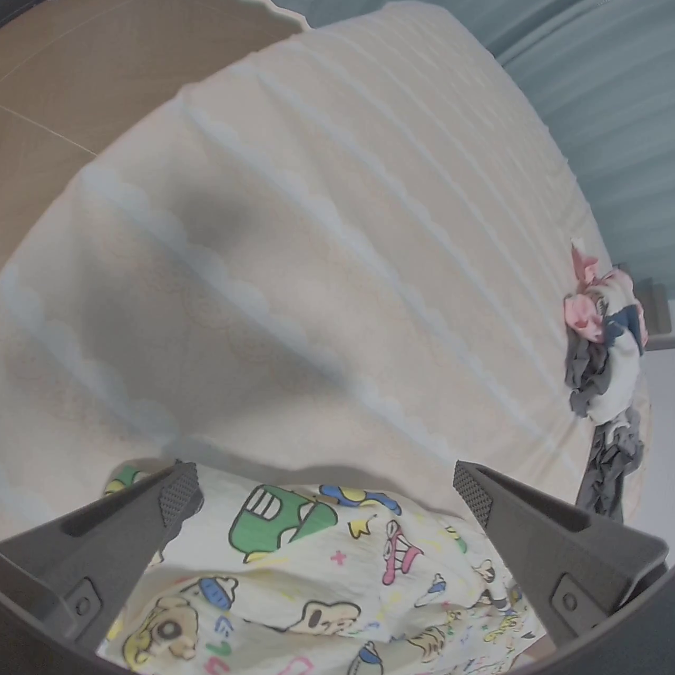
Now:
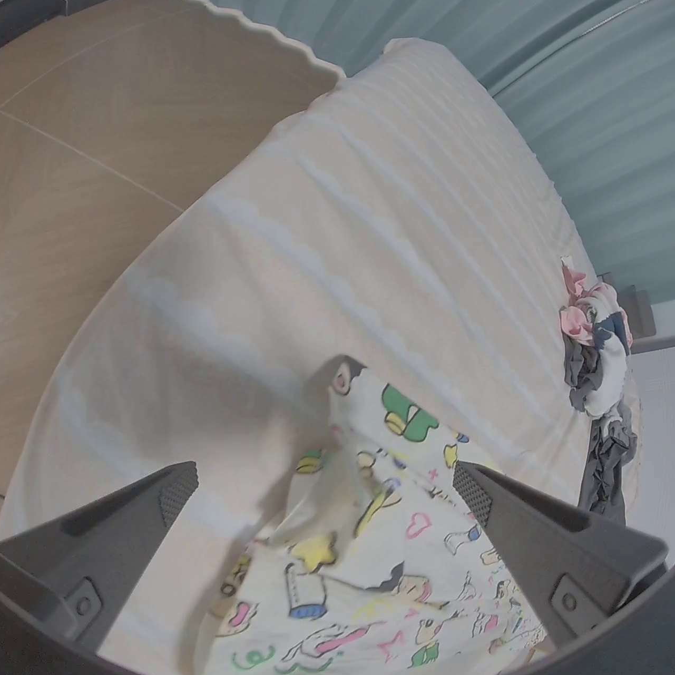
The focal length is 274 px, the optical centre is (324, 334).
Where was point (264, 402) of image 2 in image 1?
[92, 404]
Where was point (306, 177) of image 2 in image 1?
[194, 131]
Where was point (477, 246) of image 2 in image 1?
[449, 212]
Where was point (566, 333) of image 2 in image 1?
[570, 326]
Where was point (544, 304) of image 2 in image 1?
[544, 290]
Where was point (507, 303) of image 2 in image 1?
[489, 285]
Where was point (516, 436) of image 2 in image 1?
[486, 454]
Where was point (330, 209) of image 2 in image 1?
[215, 166]
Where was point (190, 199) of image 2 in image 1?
hidden
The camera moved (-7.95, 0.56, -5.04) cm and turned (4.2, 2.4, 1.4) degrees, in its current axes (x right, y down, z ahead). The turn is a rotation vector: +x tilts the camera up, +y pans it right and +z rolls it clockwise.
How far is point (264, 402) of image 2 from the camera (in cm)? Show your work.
Match in image 1: (92, 404)
Lens distortion: too large to triangulate
Depth by eye ≈ 14.6 cm
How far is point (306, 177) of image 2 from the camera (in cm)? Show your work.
Match in image 1: (194, 131)
Lens distortion: too large to triangulate
Depth by eye ≈ 19.8 cm
